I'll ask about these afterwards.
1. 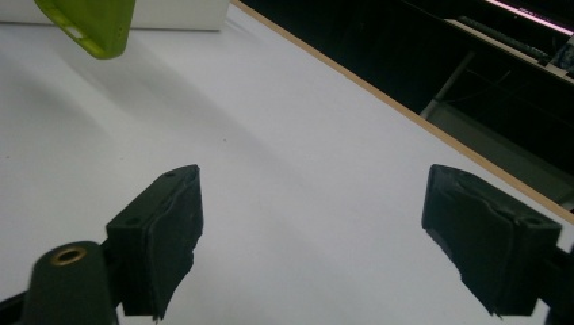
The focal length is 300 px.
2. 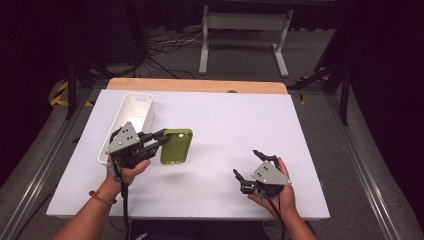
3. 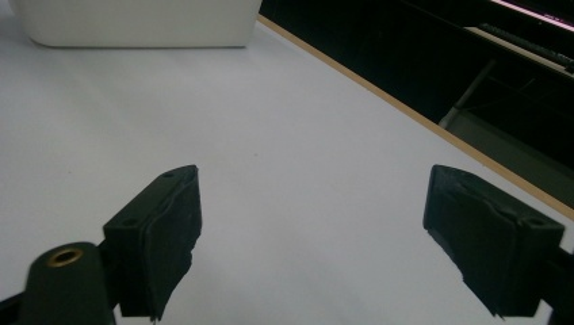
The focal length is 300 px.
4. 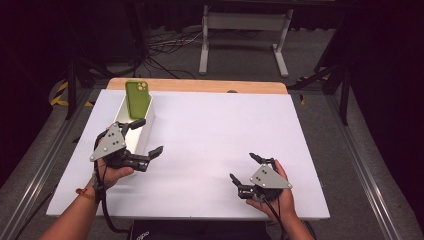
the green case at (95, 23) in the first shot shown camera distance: 19.3 centimetres.
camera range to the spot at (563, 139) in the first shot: 147.1 centimetres.
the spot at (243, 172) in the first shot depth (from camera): 22.8 centimetres.
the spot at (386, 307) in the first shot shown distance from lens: 18.2 centimetres.
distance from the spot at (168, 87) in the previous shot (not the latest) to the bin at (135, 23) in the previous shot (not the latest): 8.8 centimetres.
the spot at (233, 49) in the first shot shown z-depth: 39.8 centimetres.
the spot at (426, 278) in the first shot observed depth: 21.1 centimetres.
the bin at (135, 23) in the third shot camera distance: 31.9 centimetres.
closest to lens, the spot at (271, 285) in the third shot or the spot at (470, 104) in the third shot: The spot at (271, 285) in the third shot.
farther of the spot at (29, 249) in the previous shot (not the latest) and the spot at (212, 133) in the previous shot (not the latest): The spot at (212, 133) in the previous shot (not the latest).
